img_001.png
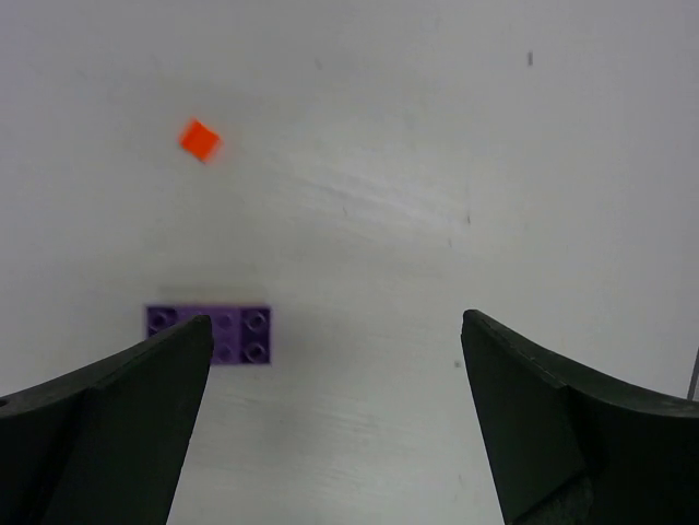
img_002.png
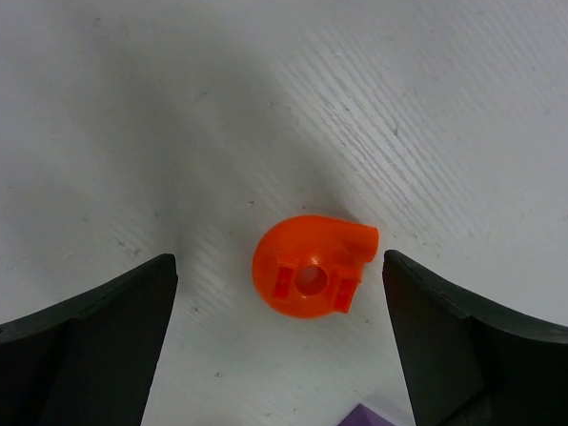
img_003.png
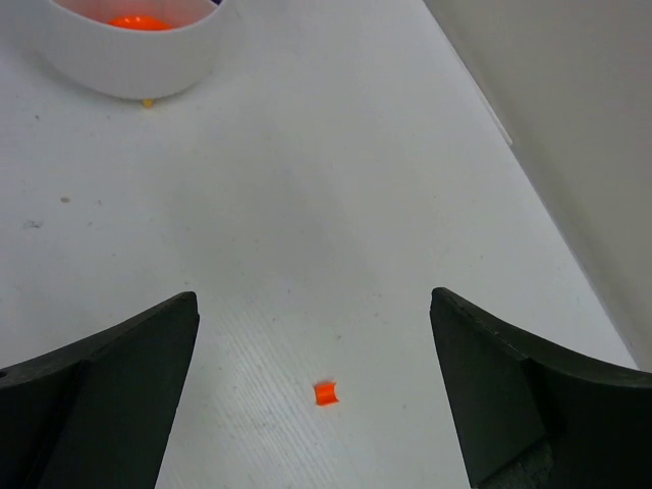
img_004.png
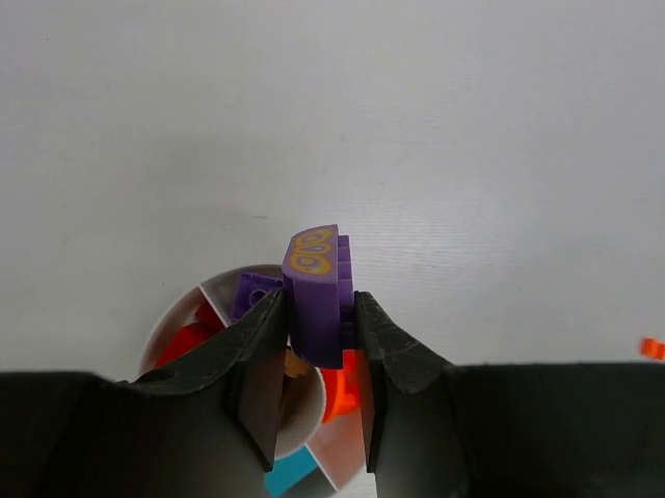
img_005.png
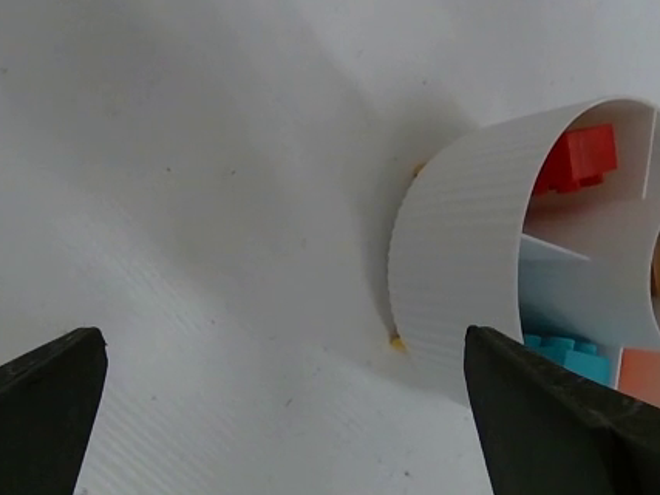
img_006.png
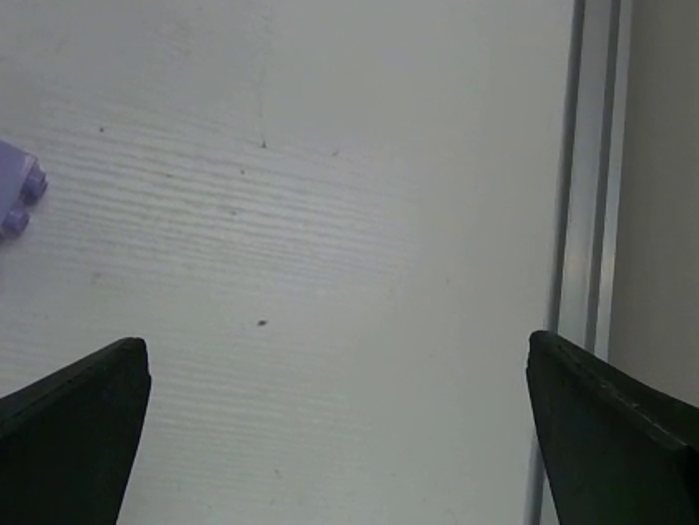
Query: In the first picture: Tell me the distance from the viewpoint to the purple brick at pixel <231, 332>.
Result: About 221 mm
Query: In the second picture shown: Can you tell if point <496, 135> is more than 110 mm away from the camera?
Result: Yes
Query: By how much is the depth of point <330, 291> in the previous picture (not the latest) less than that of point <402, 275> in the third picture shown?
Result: 114 mm
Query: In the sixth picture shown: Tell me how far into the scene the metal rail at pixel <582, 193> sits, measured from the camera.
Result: About 413 mm
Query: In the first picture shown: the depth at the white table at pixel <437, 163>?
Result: About 252 mm
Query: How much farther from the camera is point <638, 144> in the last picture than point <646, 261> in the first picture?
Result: 162 mm
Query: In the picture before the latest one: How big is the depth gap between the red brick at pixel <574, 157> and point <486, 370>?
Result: About 105 mm
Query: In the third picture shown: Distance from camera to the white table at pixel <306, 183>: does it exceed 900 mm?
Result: No
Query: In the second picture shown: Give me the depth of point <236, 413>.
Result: About 180 mm
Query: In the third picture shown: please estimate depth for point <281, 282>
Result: About 346 mm
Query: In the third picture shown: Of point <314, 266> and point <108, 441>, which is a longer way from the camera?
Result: Point <314, 266>
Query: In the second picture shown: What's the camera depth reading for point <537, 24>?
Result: About 137 mm
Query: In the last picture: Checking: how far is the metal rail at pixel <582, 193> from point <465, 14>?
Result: About 133 mm
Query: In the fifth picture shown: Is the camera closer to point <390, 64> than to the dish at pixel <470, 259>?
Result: No
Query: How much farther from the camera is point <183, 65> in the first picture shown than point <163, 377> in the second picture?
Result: 58 mm
